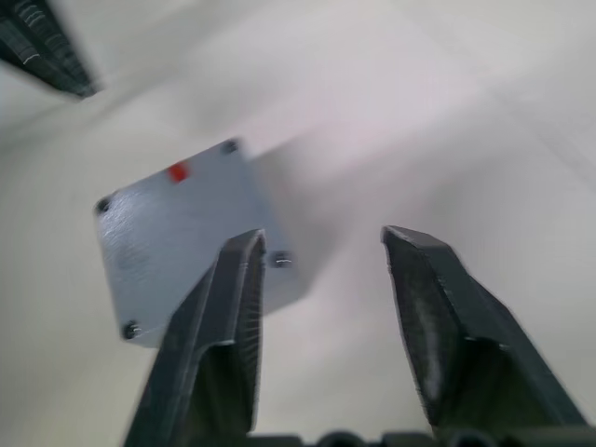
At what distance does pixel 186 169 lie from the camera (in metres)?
0.177

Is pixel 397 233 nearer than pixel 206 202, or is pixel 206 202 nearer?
pixel 397 233

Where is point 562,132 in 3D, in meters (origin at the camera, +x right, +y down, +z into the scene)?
(0.160, -0.052, 0.217)

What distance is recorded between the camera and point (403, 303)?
0.084 metres

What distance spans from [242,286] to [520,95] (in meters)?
0.244

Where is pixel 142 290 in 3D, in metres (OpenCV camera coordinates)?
(-0.066, 0.030, 0.157)

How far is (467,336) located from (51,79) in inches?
6.40

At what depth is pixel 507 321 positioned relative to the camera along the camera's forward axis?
62 mm

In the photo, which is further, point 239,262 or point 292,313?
point 292,313

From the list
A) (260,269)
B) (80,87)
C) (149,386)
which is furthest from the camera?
(80,87)

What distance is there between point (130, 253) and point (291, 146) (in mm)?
122

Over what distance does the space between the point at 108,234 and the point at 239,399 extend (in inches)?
5.17

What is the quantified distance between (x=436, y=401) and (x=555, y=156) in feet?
0.664

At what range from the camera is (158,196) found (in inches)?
6.85

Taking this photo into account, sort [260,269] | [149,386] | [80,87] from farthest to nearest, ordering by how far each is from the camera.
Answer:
[80,87]
[260,269]
[149,386]

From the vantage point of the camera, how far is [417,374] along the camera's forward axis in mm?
77

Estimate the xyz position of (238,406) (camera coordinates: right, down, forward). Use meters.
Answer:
(-0.010, 0.034, 0.067)

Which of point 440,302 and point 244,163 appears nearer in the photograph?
point 440,302

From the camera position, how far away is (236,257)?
0.077m

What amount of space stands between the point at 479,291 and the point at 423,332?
0.014m

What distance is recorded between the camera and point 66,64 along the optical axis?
0.458ft

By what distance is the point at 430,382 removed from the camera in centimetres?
7.0

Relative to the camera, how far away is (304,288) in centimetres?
17.8
